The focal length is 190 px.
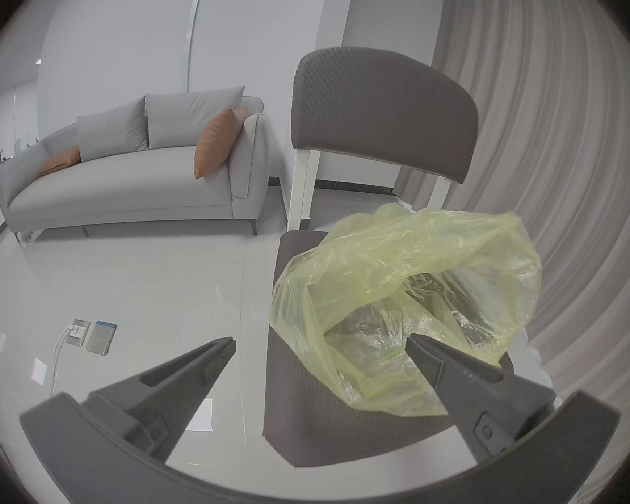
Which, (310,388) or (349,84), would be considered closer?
(310,388)

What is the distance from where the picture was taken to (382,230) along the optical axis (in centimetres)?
16.4

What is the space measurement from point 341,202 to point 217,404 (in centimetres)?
155.7

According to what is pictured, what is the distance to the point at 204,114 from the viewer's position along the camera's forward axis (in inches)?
34.28

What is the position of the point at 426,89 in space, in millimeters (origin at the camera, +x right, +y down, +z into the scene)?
(200, -289, 233)

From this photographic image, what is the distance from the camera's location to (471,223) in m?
0.13

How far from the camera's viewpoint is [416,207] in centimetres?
160.8

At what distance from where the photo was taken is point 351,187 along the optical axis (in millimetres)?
1842

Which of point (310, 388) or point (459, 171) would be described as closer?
point (310, 388)

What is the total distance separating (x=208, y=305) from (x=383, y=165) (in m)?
1.87

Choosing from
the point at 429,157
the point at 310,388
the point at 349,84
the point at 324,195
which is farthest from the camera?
the point at 324,195

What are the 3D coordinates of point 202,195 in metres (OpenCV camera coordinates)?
(-0.516, -0.257, 0.762)

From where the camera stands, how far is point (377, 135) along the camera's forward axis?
0.28 m

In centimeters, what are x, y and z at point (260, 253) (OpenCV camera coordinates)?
(-27.9, 1.1, 94.8)

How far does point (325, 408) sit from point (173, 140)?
4.881 feet

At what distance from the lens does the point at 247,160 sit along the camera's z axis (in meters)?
0.74

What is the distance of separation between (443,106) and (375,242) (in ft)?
1.11

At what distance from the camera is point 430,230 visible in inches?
5.64

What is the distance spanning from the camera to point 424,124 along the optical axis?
0.887ft

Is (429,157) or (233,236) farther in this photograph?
(233,236)

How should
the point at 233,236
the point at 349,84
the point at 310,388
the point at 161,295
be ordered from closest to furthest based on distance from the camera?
the point at 310,388 < the point at 349,84 < the point at 161,295 < the point at 233,236

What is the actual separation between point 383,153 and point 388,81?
12.8 centimetres

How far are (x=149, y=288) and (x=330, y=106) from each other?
938mm
